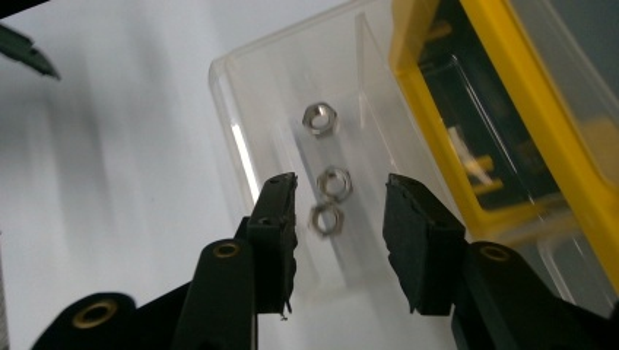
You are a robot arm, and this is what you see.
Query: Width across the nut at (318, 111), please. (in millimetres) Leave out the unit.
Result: 21
